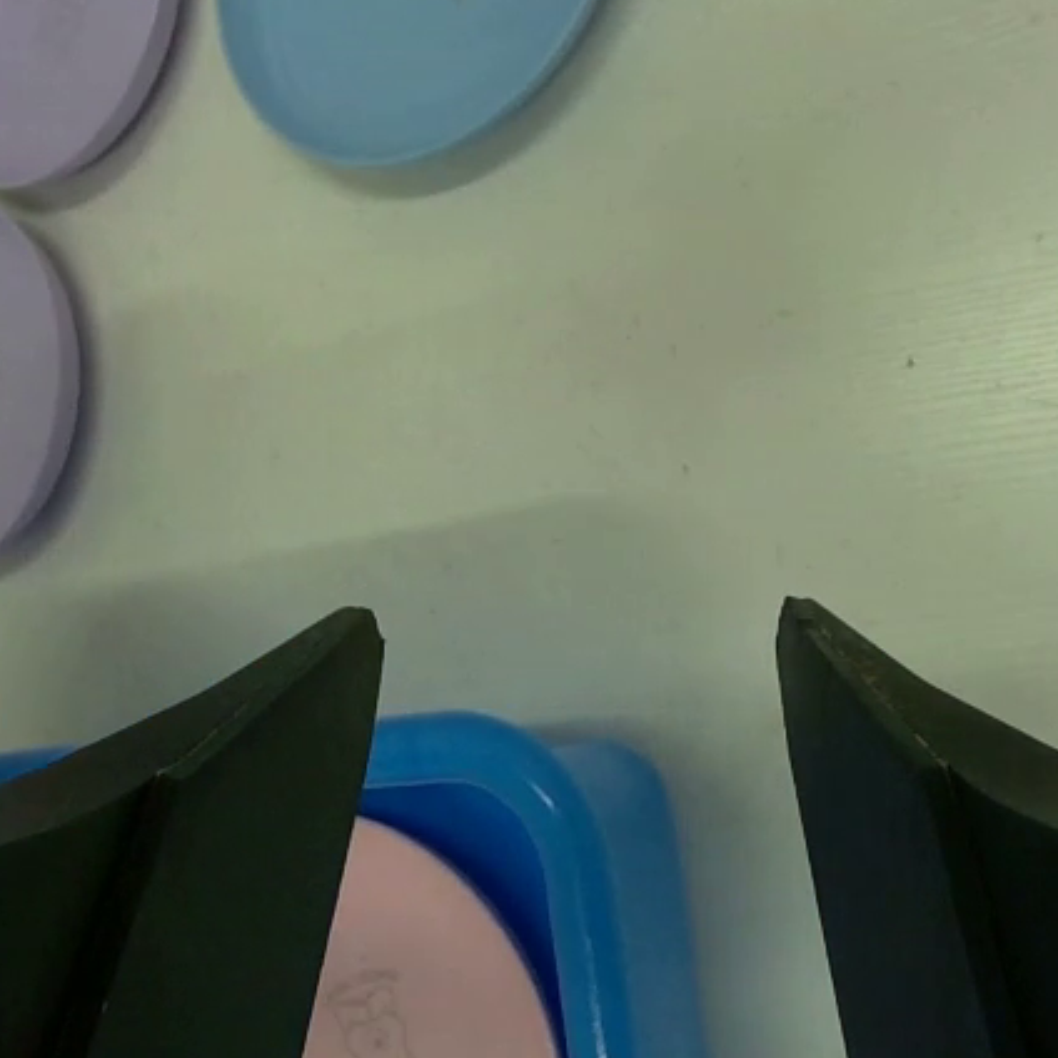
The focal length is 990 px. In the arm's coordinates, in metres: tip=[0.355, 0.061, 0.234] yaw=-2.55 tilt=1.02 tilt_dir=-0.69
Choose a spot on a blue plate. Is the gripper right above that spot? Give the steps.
Blue plate: pixel (393, 21)
Spot straight below the gripper: (857, 597)
Error right in the image ≈ -0.181 m
Error up in the image ≈ 0.244 m
Image right, in the arm's axes = (cos(yaw), sin(yaw)) = (cos(-2.55), sin(-2.55)) = (-0.830, -0.558)
Image up, in the arm's axes = (-sin(yaw), cos(yaw)) = (0.558, -0.830)
Move = error right * image right + error up * image up = -0.181 * (-0.830, -0.558) + 0.244 * (0.558, -0.830) = (0.286, -0.102) m
Target = tip + move = (0.355, 0.061) + (0.286, -0.102) = (0.641, -0.041) m
Distance to move = sqrt(0.286^2 + (-0.102)^2) = 0.304 m
Lined up (within 0.02 m)? 0.304 >= 0.02, so no
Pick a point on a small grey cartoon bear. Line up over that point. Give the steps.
Small grey cartoon bear: pixel (375, 1031)
Spot straight below the gripper: (857, 597)
Error right in the image ≈ -0.189 m
Error up in the image ≈ -0.169 m
Image right, in the arm's axes = (cos(yaw), sin(yaw)) = (cos(-2.55), sin(-2.55)) = (-0.830, -0.558)
Image up, in the arm's axes = (-sin(yaw), cos(yaw)) = (0.558, -0.830)
Move = error right * image right + error up * image up = -0.189 * (-0.830, -0.558) + (-0.169) * (0.558, -0.830) = (0.063, 0.246) m
Target = tip + move = (0.355, 0.061) + (0.063, 0.246) = (0.418, 0.307) m
Distance to move = sqrt(0.063^2 + 0.246^2) = 0.254 m
Already lined up (within 0.02 m)? 0.254 >= 0.02, so no
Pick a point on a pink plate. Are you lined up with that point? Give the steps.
Pink plate: pixel (432, 1001)
Spot straight below the gripper: (857, 597)
Error right in the image ≈ -0.162 m
Error up in the image ≈ -0.153 m
Image right, in the arm's axes = (cos(yaw), sin(yaw)) = (cos(-2.55), sin(-2.55)) = (-0.830, -0.558)
Image up, in the arm's axes = (-sin(yaw), cos(yaw)) = (0.558, -0.830)
Move = error right * image right + error up * image up = -0.162 * (-0.830, -0.558) + (-0.153) * (0.558, -0.830) = (0.049, 0.217) m
Target = tip + move = (0.355, 0.061) + (0.049, 0.217) = (0.404, 0.278) m
Distance to move = sqrt(0.049^2 + 0.217^2) = 0.222 m
Lined up (within 0.02 m)? 0.222 >= 0.02, so no
